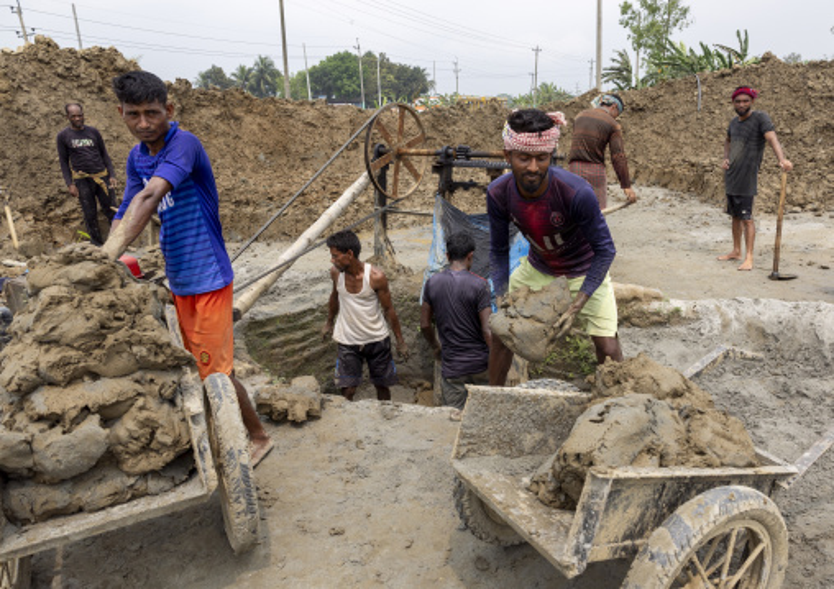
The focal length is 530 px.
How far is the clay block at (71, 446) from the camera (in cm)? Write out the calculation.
Opposite edges: (33, 462), (109, 433)
Real span ≈ 27.4 cm
Span in pixels = √((109 - 33)² + (462 - 433)²) = 81 px
Distance = focal length × real span / span in pixels = 530 × 27.4 / 81 = 179.3 cm
